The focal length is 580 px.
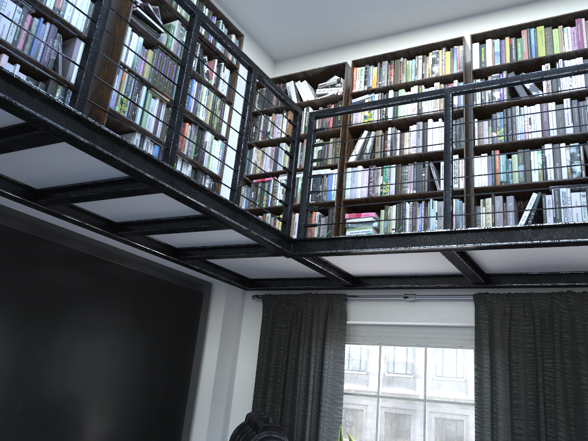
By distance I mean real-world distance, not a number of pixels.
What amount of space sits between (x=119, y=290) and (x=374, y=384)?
1797mm

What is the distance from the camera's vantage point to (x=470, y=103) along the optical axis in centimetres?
396

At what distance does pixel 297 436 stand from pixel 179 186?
2086mm

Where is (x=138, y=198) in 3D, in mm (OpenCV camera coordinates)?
(-771, -110, 2848)

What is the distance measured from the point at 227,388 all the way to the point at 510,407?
195cm

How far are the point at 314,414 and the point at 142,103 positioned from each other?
7.31 ft

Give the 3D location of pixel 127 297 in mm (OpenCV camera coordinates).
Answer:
(-1032, 478, 3610)

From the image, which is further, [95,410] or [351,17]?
[351,17]

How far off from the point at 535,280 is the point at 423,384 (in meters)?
0.98

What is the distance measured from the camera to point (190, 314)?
4117 mm

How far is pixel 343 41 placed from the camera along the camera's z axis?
15.7 feet

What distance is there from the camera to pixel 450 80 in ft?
13.1

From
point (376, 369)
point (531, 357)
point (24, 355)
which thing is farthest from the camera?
point (376, 369)

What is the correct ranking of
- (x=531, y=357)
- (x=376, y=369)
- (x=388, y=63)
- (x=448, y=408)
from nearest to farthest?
(x=531, y=357) → (x=448, y=408) → (x=376, y=369) → (x=388, y=63)

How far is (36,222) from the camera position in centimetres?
307

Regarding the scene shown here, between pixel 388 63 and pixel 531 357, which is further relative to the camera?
pixel 388 63

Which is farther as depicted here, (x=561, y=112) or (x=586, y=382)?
(x=561, y=112)

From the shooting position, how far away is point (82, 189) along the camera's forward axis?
273 cm

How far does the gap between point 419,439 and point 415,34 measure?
2976 millimetres

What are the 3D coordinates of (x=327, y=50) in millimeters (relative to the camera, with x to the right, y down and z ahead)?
(287, -1474, 4913)

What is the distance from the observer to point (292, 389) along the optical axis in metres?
3.96

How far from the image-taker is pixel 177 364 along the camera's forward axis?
3.97m

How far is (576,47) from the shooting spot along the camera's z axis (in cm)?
357
